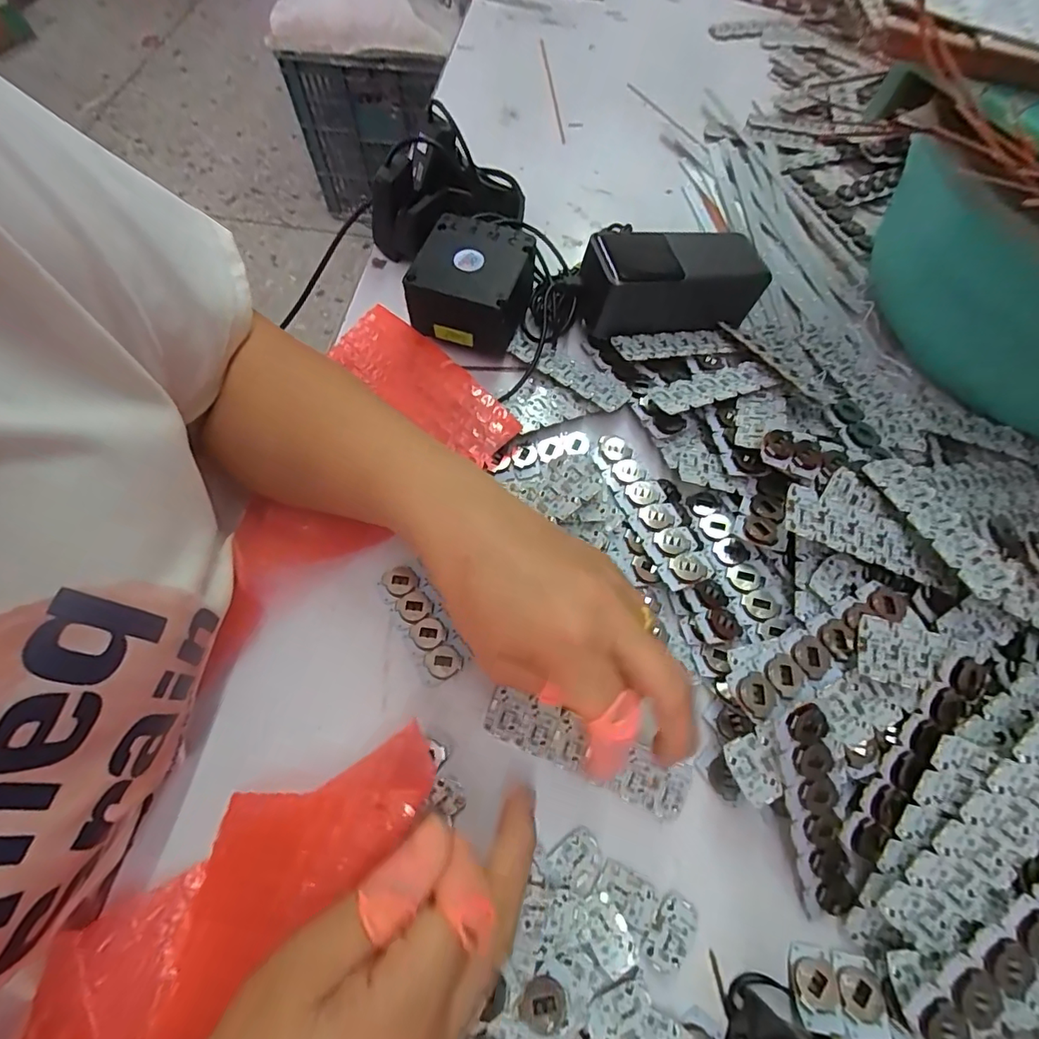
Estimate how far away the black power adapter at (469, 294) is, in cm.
36.1
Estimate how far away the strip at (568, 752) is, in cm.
26.8
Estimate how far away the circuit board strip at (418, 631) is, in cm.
29.5
